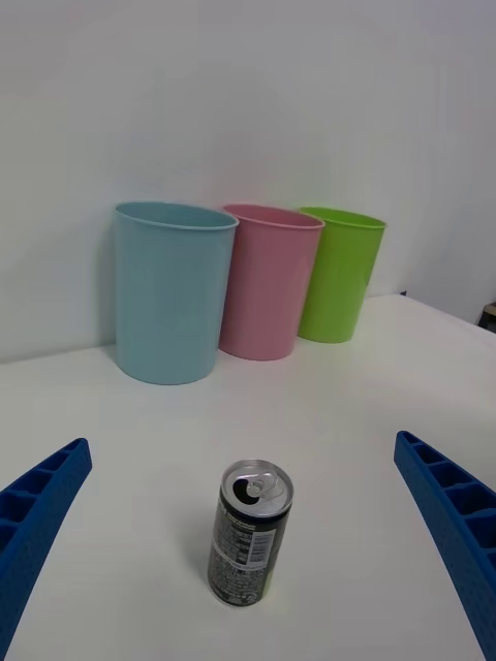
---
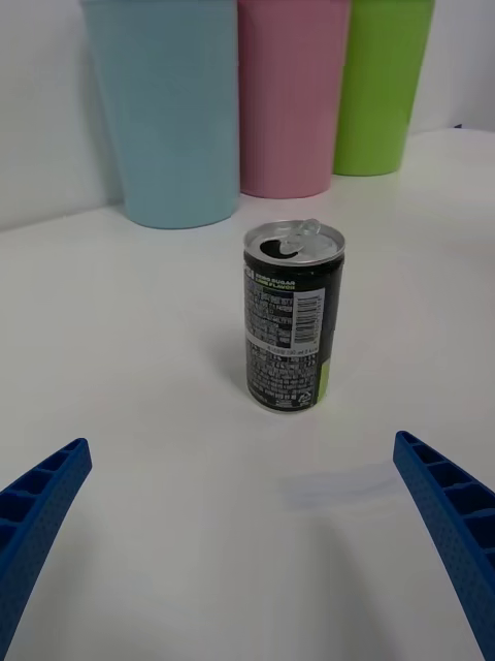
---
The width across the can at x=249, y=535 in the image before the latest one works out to 5.1 cm.
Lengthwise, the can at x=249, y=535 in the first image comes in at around 11.3 cm.
